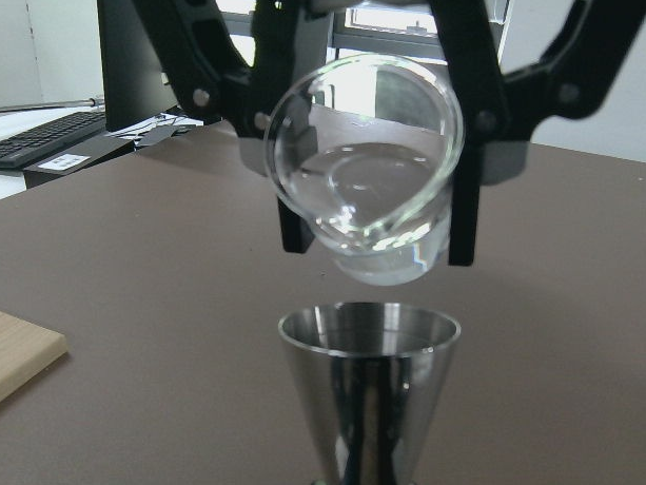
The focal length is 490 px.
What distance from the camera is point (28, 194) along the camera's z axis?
66.5cm

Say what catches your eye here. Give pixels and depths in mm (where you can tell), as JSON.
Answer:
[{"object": "steel jigger", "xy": [368, 384], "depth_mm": 111}, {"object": "glass beaker", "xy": [358, 190]}, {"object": "brown table", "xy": [581, 306], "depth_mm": 521}]

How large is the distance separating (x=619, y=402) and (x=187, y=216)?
512mm

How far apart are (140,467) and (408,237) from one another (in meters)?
0.253

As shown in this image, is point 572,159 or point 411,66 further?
point 572,159

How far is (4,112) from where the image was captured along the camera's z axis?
129.9 centimetres

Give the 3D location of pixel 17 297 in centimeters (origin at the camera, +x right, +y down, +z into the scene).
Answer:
(-28.4, 5.1, 45.7)

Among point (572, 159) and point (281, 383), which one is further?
point (572, 159)

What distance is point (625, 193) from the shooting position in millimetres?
866

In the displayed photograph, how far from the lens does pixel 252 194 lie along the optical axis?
0.728 meters

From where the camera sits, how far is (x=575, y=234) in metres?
0.687

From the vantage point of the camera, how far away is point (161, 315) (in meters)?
0.450

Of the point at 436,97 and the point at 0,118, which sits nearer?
the point at 436,97

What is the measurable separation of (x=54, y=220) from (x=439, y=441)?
1.680ft

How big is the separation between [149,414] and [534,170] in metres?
0.850

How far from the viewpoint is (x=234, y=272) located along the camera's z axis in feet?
1.731

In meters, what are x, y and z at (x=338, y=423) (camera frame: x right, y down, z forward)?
(0.004, 0.044, 0.118)

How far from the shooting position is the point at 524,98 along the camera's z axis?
0.141 meters
